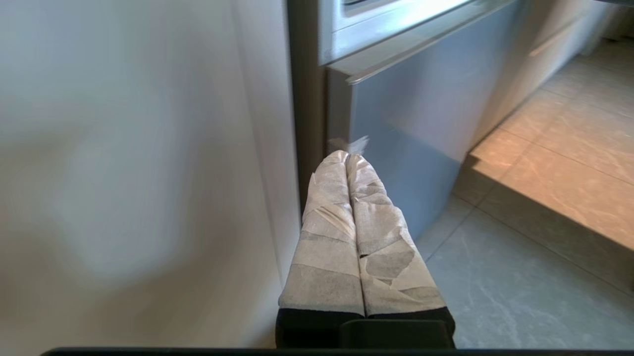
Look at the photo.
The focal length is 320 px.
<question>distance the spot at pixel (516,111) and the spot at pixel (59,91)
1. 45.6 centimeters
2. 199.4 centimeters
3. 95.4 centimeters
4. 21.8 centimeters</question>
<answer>2. 199.4 centimeters</answer>
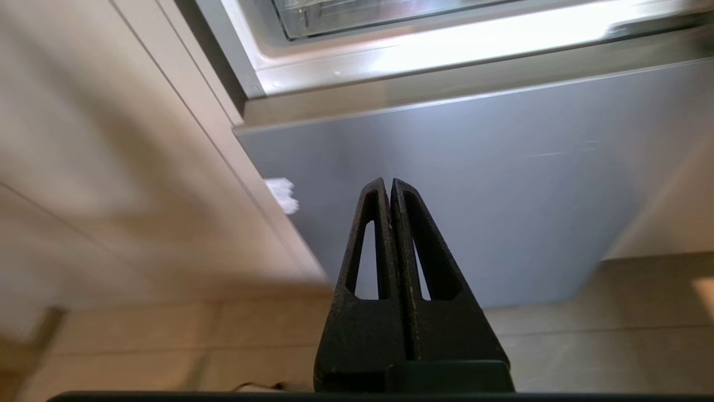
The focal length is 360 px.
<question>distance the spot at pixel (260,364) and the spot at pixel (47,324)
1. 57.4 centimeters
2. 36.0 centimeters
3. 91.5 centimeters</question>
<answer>3. 91.5 centimeters</answer>
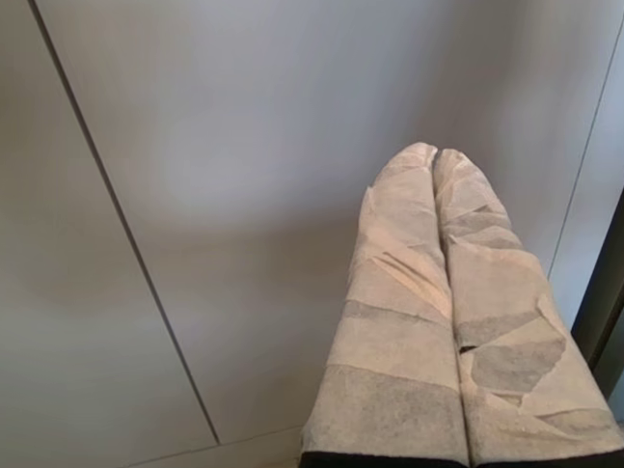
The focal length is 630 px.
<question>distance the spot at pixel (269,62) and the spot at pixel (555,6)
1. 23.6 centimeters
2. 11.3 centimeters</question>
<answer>1. 23.6 centimeters</answer>
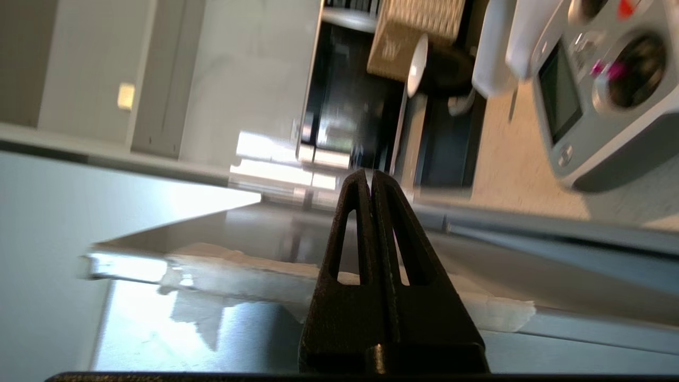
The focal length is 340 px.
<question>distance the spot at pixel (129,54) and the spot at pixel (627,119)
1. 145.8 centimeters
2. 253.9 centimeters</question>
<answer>1. 145.8 centimeters</answer>
